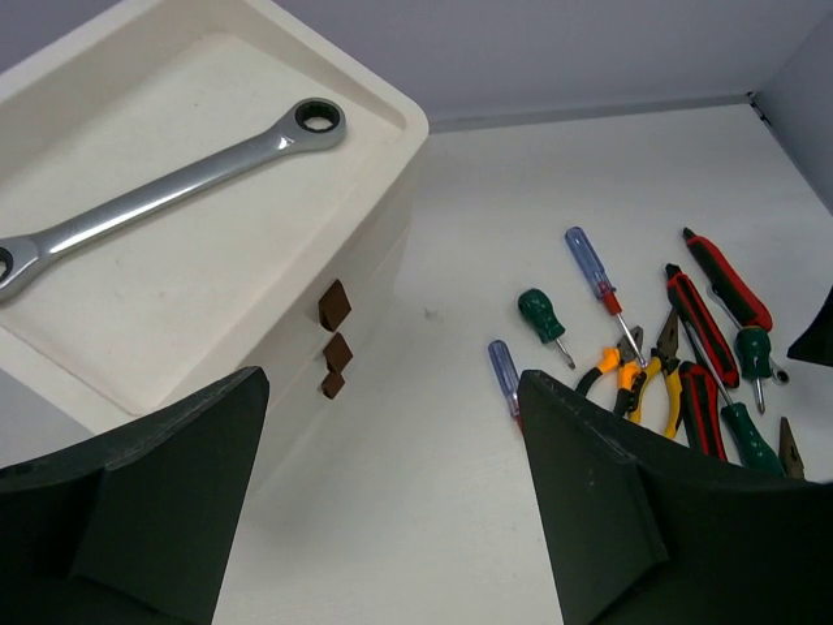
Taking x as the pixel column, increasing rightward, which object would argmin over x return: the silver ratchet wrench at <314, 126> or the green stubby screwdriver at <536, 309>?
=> the silver ratchet wrench
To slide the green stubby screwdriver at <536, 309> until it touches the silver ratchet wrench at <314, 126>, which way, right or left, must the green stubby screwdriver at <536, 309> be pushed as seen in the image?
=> left
